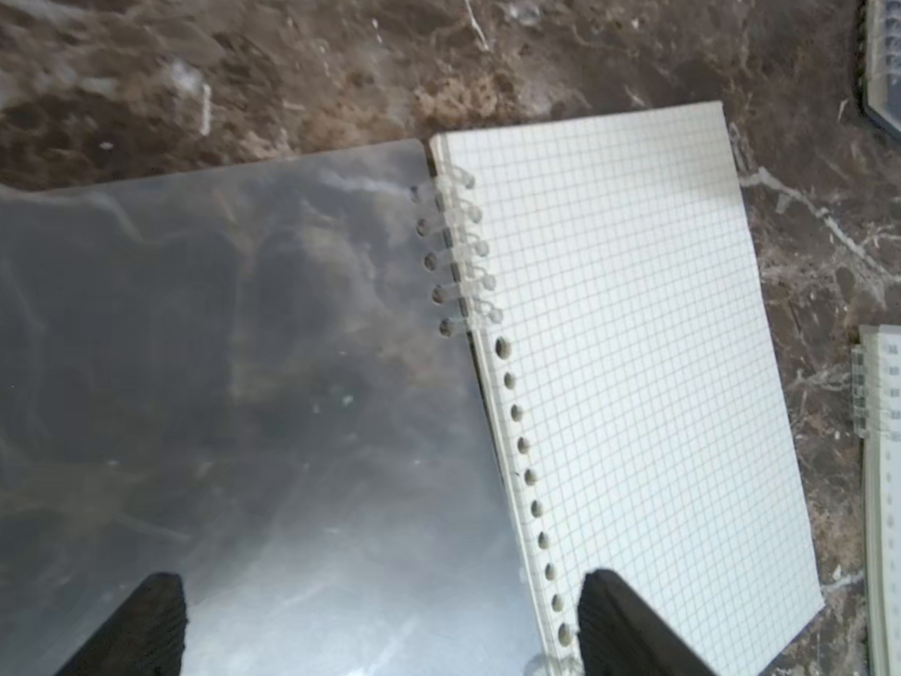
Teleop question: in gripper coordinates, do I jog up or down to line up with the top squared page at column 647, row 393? down
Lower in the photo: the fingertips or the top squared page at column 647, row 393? the fingertips
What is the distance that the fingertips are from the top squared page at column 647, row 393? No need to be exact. 6 inches
